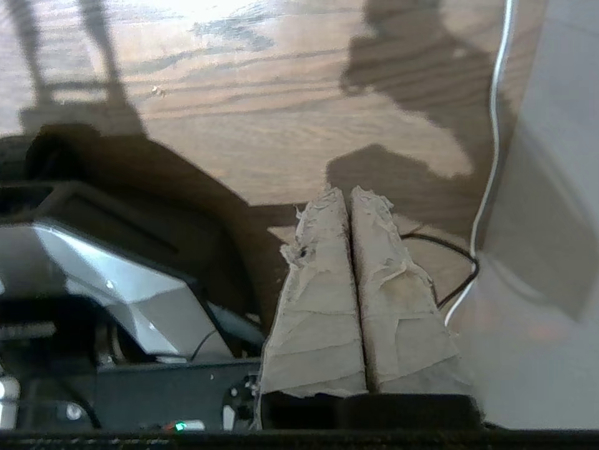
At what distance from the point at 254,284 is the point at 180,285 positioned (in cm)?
29.2

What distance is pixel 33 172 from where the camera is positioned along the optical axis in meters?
0.500

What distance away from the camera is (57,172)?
533 mm

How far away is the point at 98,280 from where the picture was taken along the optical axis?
16.12 inches

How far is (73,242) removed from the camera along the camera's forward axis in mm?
382

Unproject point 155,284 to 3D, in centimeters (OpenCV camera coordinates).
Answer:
(-15.2, 6.3, 42.5)

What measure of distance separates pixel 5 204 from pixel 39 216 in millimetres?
62

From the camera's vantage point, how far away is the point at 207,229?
0.568 metres

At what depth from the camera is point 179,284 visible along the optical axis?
43.3cm

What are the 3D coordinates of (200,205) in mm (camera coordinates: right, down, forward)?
(-151, -29, 618)

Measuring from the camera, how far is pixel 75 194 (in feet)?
1.376

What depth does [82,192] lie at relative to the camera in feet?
1.404

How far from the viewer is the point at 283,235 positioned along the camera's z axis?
2.159 feet

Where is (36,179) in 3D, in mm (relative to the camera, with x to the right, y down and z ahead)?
(-324, -56, 499)

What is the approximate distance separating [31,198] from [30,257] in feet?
0.208
